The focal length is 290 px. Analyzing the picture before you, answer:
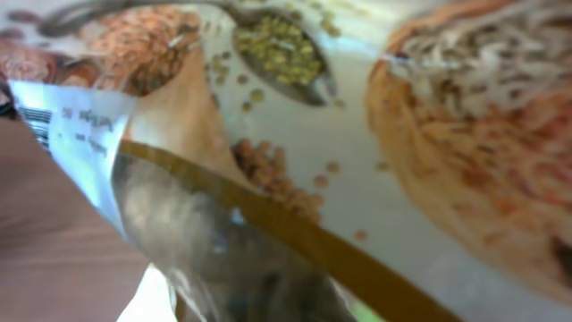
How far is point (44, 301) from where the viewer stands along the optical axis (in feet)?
1.153

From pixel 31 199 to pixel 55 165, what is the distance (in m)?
0.059

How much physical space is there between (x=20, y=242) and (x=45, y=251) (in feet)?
0.120

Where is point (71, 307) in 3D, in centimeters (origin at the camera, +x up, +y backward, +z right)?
(-18.1, -35.3, -26.0)

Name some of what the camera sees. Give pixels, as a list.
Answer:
- white label [77, 134]
- printed food pouch [295, 179]

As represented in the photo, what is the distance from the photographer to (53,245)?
0.387 m

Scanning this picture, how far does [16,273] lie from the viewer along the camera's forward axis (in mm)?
364

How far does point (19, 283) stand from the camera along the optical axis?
359 mm

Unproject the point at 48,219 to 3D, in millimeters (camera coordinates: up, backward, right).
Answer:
(-84, -404, -330)

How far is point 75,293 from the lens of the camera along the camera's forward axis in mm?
361

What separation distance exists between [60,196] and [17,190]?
2.36 inches

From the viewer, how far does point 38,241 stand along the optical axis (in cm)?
38.6

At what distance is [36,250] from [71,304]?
0.092 meters

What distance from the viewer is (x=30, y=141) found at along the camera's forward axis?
1.527 feet

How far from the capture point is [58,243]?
15.32 inches
